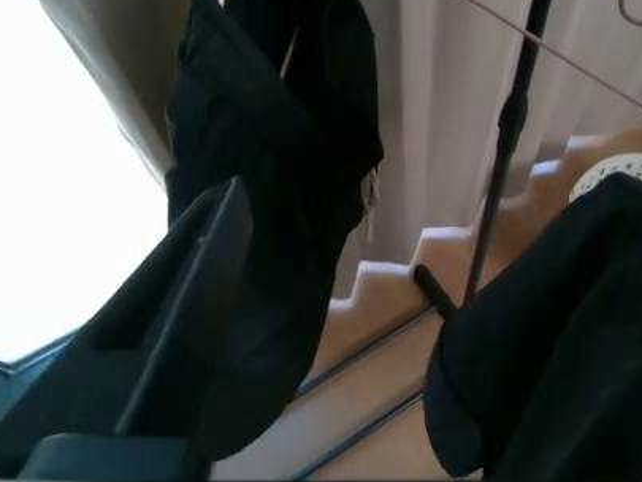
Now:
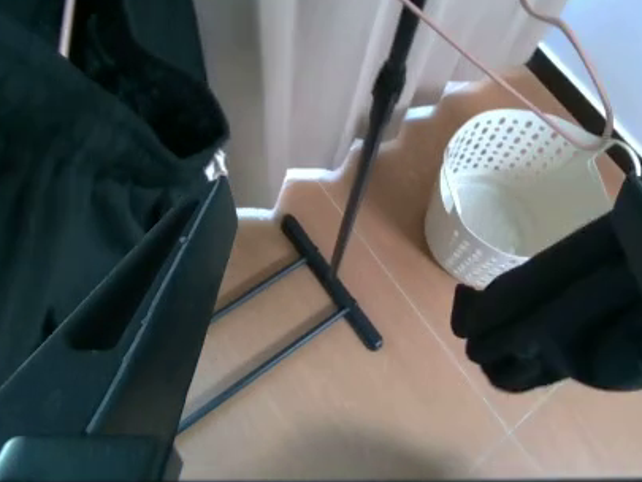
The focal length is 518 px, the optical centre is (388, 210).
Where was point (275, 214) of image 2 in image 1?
[410, 269]
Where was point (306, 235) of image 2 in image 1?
[438, 284]
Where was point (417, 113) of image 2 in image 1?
[542, 168]
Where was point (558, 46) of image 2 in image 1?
out of view
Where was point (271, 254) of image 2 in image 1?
[405, 303]
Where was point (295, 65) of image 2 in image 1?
[429, 120]
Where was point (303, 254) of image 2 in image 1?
[435, 302]
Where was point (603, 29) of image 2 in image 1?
out of view
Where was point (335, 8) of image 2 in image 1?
[463, 67]
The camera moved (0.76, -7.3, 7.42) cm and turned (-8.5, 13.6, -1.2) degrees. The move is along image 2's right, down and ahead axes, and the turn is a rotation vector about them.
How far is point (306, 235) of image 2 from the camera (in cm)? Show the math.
In image 1: (438, 284)
Lens distortion: small
With the camera's turn undone = (438, 284) rotated by (8.5, -13.6, 1.2) degrees = (314, 206)
Parallax in y = 206 - 235 = -29 px
Pixels from centre = 206 - 210 = -4 px
Depth = (focal length · move down - pixels from centre · move ahead) / parallax = (518 · (-7.3) - (-4) · 7.42) / (-29) = (-3781.4 - (-29.68)) / (-29) = -3751.72 / (-29) = 129.4 cm
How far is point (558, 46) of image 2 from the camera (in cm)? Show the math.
In image 1: out of view, so can't triangulate
Depth ≈ 155.5 cm
